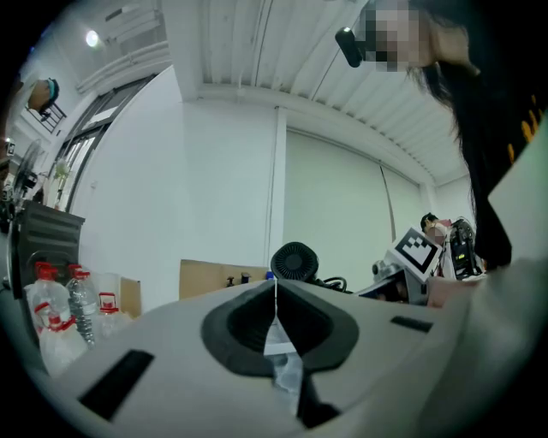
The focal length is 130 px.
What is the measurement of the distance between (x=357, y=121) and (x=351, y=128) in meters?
0.263

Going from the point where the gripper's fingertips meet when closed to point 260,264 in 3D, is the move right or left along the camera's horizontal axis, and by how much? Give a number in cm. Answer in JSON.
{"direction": "left", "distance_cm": 10.7}

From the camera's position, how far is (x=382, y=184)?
163.0 cm

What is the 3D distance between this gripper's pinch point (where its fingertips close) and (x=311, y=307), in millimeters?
48

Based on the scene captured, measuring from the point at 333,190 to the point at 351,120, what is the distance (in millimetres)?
1119

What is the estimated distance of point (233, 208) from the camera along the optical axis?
90.7cm

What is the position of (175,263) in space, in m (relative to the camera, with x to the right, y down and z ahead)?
(-0.680, 0.312, 0.725)

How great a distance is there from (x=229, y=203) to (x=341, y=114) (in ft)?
5.995

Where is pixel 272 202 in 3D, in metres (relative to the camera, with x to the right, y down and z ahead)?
(-0.018, -0.119, 0.954)

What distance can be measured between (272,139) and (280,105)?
0.567 m

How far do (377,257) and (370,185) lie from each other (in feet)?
3.230

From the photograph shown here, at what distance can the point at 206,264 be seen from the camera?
2.501 feet

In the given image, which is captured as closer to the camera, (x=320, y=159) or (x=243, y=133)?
(x=243, y=133)

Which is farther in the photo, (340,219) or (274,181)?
(340,219)

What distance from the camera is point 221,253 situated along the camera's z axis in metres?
0.820

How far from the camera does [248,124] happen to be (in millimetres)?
1111

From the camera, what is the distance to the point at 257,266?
2.800 ft

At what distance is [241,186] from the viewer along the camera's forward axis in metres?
0.959

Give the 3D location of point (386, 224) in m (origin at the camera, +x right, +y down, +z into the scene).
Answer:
(1.560, 0.089, 1.483)

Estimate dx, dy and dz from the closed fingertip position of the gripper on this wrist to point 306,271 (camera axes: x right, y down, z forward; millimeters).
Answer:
(39, 25, 69)

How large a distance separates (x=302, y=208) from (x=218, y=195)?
0.748 meters

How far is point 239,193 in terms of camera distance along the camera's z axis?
37.06 inches

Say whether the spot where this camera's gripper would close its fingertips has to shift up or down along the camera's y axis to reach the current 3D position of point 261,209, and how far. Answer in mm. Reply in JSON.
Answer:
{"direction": "up", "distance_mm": 121}

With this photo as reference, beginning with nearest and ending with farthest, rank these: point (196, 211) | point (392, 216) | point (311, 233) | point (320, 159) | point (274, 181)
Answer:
point (196, 211), point (274, 181), point (311, 233), point (320, 159), point (392, 216)

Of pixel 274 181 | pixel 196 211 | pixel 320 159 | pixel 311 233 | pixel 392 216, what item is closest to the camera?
pixel 196 211

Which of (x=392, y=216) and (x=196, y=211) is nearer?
(x=196, y=211)

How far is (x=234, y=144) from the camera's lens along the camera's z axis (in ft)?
3.366
